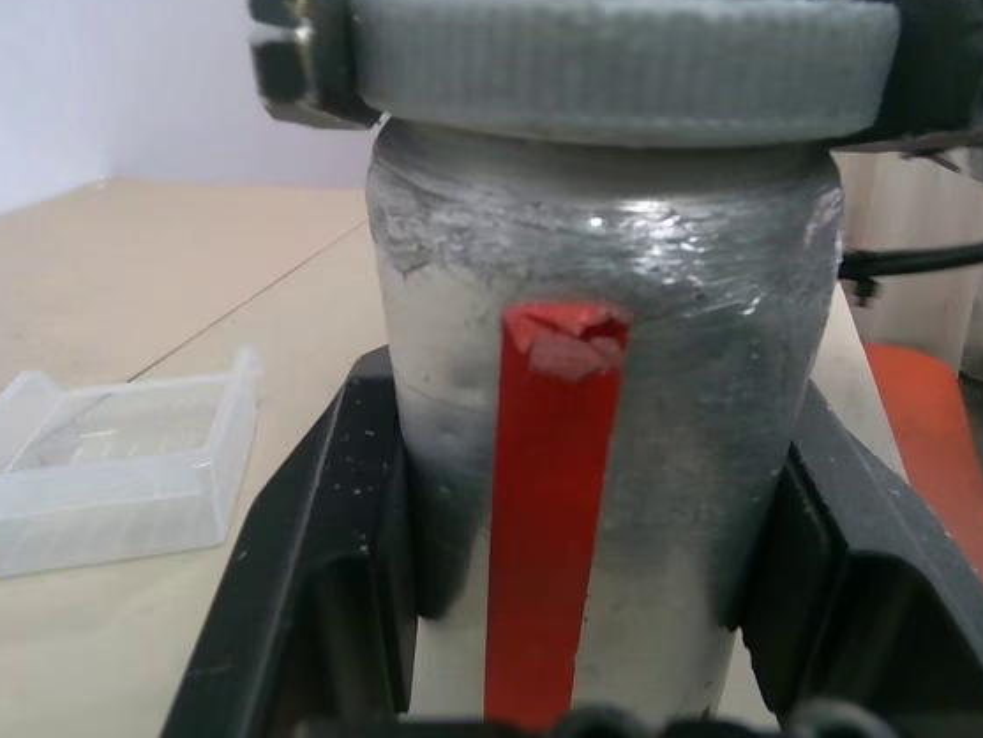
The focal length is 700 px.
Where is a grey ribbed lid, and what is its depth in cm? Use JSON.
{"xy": [682, 45], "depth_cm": 5.0}
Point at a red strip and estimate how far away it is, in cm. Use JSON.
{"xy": [560, 442], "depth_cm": 5.6}
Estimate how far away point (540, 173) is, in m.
0.05
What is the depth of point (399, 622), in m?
0.07
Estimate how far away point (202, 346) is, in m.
0.41
